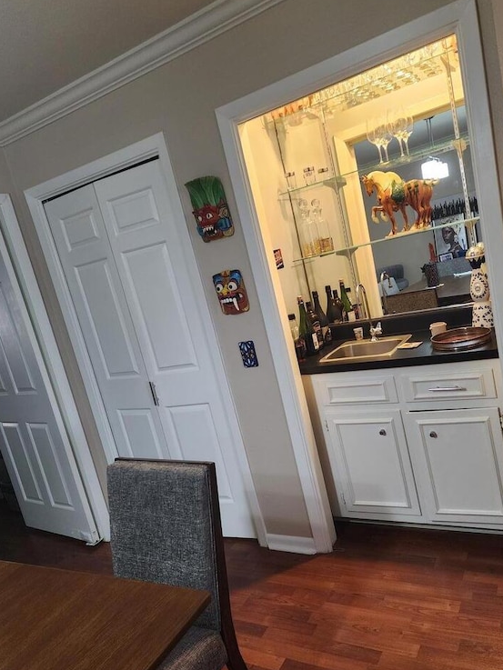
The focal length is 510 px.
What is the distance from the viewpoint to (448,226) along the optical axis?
101 inches

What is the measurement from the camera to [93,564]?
2.84m

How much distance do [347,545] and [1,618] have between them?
5.37ft

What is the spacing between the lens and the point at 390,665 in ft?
5.59

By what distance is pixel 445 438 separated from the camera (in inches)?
85.9

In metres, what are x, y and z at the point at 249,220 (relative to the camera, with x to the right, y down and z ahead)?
(-0.01, -0.49, 2.21)

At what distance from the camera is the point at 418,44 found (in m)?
1.79

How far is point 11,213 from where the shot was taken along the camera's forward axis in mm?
2836

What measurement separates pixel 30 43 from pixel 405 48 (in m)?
1.40

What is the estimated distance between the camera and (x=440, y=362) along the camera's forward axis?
214 centimetres

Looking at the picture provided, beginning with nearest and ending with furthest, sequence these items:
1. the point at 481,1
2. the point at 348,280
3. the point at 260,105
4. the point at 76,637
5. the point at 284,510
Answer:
the point at 76,637 < the point at 481,1 < the point at 260,105 < the point at 284,510 < the point at 348,280

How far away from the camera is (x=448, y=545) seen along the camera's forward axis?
226 cm

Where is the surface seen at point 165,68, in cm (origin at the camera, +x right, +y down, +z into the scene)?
(-37, -115, 226)

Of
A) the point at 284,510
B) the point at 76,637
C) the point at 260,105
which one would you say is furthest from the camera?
the point at 284,510

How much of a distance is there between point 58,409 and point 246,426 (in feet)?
3.86

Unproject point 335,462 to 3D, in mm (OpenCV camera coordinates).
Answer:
(416, 633, 2505)

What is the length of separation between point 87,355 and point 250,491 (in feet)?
3.96

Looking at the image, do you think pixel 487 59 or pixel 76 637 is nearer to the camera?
pixel 76 637

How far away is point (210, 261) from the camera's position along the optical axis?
2.36 meters

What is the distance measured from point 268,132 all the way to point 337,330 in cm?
115

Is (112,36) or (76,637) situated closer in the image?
(76,637)

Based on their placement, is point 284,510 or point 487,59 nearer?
point 487,59

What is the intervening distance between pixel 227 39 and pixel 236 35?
0.04 metres
